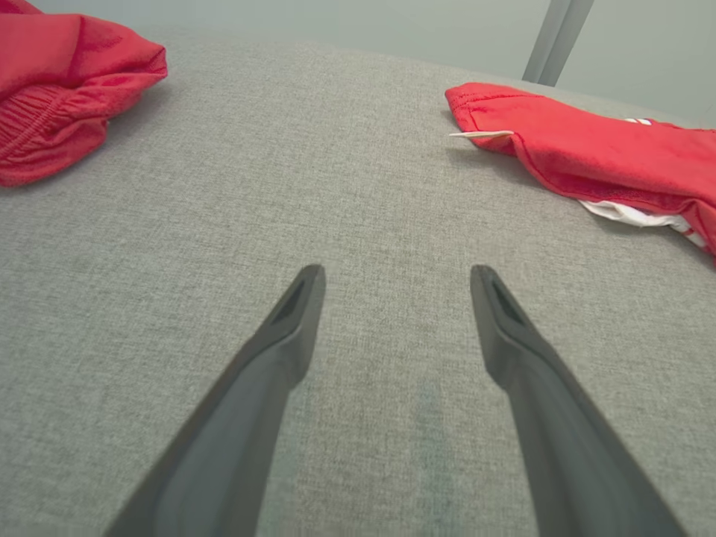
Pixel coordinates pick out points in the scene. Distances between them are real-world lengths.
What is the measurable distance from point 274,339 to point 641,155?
237mm

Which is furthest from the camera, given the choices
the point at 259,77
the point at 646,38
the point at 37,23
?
the point at 646,38

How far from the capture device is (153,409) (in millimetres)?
126

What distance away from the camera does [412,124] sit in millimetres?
240

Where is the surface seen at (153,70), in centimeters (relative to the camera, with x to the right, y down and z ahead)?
(-12.3, -11.9, 22.1)

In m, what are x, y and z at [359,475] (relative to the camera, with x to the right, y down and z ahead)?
(0.001, 0.067, 0.119)

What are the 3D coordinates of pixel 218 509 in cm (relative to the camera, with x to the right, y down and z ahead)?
(-2.2, 3.8, 5.9)

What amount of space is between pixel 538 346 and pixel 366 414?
0.07 metres

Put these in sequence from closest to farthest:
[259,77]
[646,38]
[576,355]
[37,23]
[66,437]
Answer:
[66,437] < [576,355] < [37,23] < [259,77] < [646,38]

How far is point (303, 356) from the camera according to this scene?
88 mm

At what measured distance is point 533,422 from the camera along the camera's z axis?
0.07m

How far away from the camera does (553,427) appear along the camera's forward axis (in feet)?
0.21

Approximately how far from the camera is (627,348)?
148 mm

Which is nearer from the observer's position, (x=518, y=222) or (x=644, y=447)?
(x=644, y=447)

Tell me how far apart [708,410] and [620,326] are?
4.5 centimetres

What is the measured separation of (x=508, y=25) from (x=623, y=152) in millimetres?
461

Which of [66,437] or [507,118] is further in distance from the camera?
[507,118]

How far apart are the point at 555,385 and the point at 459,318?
83 mm

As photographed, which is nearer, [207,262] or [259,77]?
[207,262]

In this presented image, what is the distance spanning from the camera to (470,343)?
0.15 meters

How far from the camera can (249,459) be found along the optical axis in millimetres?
68

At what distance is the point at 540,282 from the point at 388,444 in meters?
0.10

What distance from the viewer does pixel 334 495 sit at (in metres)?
0.12
